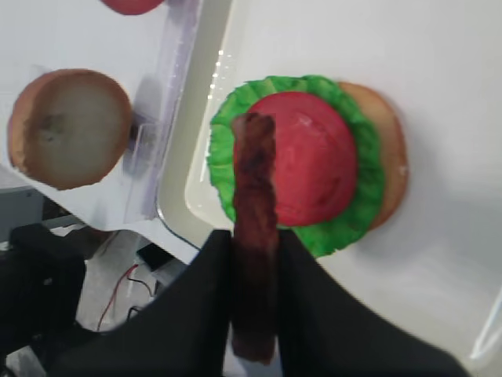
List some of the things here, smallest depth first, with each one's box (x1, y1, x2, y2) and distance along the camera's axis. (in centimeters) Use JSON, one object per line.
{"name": "brown toy bread bun", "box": [339, 82, 409, 229], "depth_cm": 21.9}
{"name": "red toy tomato slice", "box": [249, 92, 357, 226], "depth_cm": 22.8}
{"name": "white plastic tray", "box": [159, 0, 502, 377], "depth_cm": 23.3}
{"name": "brown toy bread bun", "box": [9, 69, 133, 190], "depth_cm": 27.6}
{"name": "clear plastic part", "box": [124, 0, 202, 223], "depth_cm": 32.2}

